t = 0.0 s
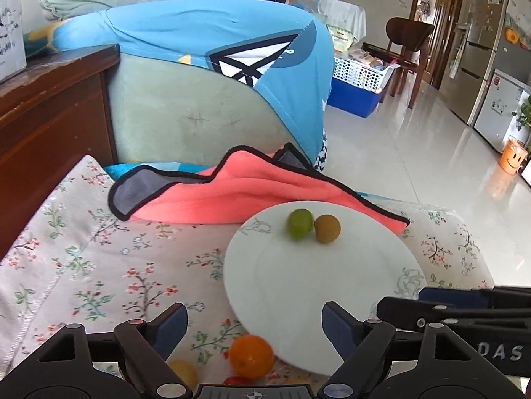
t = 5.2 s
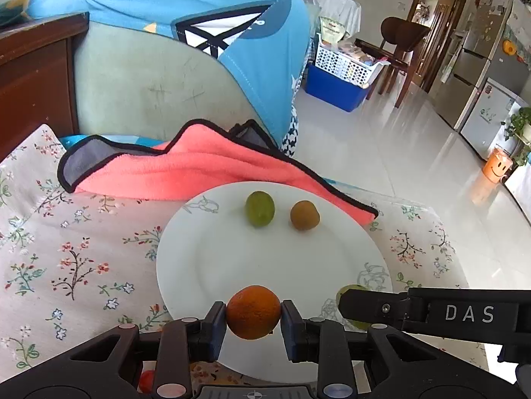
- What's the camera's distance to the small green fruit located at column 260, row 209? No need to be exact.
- 10 inches
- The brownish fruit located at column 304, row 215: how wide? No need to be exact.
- 1 inch
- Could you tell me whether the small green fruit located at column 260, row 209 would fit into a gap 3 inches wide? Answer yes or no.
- Yes
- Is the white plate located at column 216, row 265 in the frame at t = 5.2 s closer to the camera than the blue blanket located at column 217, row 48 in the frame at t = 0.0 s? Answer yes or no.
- Yes
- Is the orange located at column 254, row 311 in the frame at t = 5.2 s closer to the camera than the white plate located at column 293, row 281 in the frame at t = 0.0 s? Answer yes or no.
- Yes
